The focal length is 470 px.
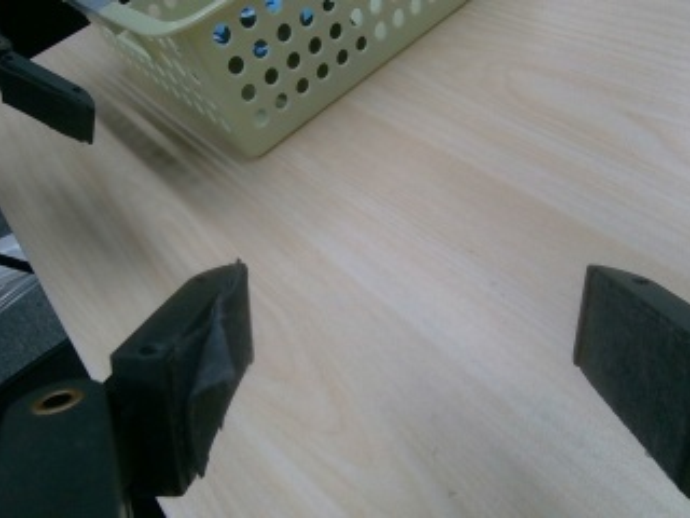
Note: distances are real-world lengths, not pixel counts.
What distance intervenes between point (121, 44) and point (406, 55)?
18.4 centimetres

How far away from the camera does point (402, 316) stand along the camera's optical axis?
18.9 centimetres

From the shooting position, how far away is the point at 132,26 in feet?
0.692

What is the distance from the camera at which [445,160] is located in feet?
0.757

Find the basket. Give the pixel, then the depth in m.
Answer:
(281, 65), 0.240 m

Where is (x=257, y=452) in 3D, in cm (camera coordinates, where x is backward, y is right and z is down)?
(-17.4, -3.2, 7.1)

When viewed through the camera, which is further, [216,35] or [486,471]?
[216,35]

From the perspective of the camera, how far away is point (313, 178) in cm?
24.9

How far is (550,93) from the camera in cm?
23.8

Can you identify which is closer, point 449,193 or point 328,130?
point 449,193

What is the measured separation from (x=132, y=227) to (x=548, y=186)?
21.6 centimetres

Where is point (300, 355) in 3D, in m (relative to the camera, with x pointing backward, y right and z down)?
(-0.192, -0.018, 0.039)

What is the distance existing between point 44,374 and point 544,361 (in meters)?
0.414

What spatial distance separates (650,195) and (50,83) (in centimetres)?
25.7

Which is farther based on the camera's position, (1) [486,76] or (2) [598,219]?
(1) [486,76]

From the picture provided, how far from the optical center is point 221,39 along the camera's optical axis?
0.705 ft

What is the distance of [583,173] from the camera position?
204 mm

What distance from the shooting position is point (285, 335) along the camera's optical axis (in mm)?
199
